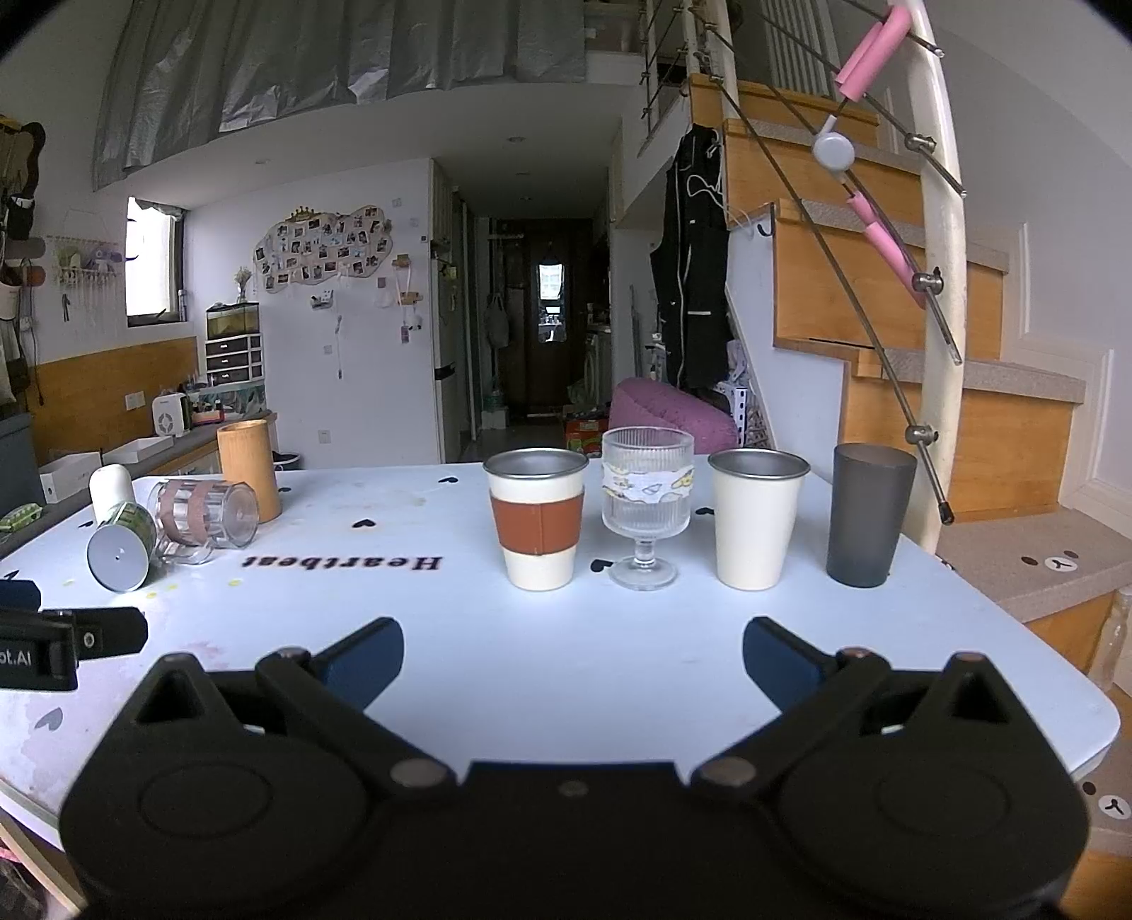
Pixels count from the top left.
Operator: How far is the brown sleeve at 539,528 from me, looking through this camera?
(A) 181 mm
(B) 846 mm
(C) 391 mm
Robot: C
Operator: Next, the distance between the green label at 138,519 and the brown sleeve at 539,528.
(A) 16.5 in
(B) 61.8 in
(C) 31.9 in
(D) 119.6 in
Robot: A
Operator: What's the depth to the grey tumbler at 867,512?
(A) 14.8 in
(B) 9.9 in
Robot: A
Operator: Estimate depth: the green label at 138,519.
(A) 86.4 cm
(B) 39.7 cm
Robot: B
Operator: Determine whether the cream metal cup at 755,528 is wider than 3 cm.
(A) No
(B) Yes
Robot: B
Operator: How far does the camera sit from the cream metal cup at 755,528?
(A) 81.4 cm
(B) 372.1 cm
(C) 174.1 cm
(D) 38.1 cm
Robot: D
